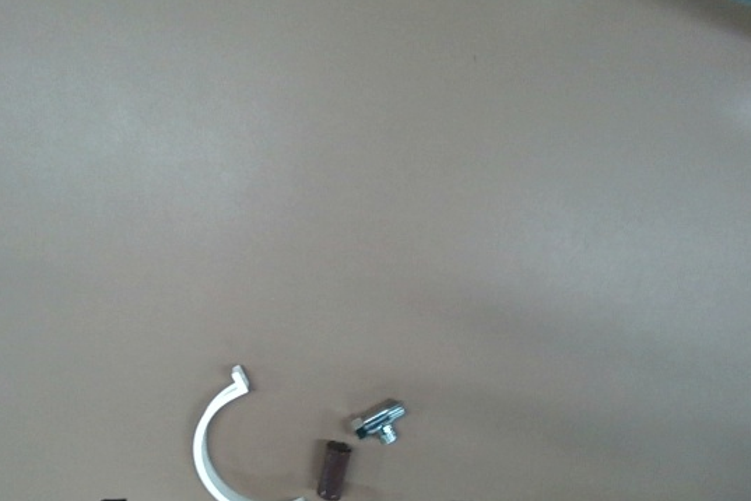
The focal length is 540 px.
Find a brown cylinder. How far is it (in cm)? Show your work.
Position in the image: (339, 451)
Endpoints: (328, 500), (340, 443)
Apparent span = sqrt((340 - 328)^2 + (500 - 443)^2) = 58 px
Real span ≈ 6.7 cm
Distance = focal length * real span / apparent span = 540 * 6.7 / 58 = 62.4 cm
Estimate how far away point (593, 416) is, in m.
0.616
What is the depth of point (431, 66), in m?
0.544
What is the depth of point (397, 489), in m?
0.633
